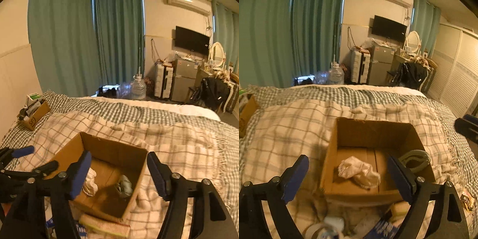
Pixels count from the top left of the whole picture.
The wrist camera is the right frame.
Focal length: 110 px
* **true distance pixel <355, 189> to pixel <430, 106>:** 22.9 inches.
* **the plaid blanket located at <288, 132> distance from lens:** 11.0 inches.
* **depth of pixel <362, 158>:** 12.3 inches.
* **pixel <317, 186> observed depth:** 8.7 inches.
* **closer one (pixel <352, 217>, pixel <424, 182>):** Pixel <424, 182>.
